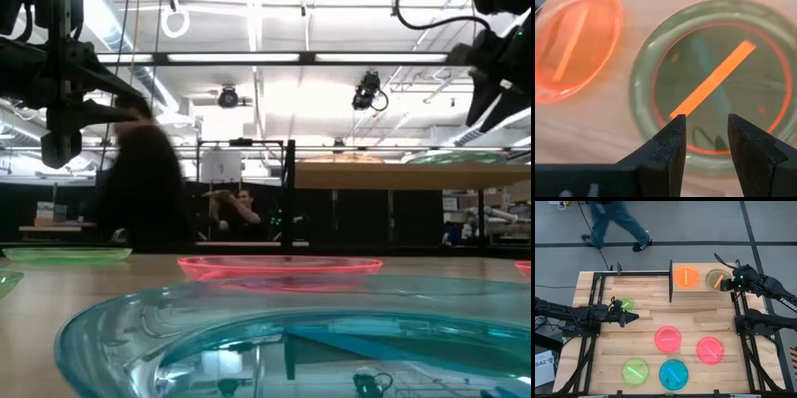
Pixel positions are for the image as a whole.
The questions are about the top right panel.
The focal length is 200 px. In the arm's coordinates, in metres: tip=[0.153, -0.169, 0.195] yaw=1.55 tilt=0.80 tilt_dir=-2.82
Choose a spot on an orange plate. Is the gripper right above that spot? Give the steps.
Orange plate: at (567, 39)
Going straight down, the gripper lands at: (727, 136)
Offset right in the image ≈ -0.190 m
Offset up in the image ≈ 0.125 m
Image right, in the arm's axes = (cos(yaw), sin(yaw)) = (cos(1.55), sin(1.55)) = (0.021, 1.000)
Image up, in the arm's axes = (-sin(yaw), cos(yaw)) = (-1.000, 0.021)
Move = offset right × image right + offset up × image up = -0.190 × (0.021, 1.000) + 0.125 × (-1.000, 0.021) = (-0.129, -0.187) m
New position = tip + move = (0.153, -0.169) + (-0.129, -0.187) = (0.024, -0.356) m
Length of the move = √((-0.129)² + (-0.187)²) = 0.227 m
Lined up (within 0.02 m)? 0.227 ≥ 0.02, so no
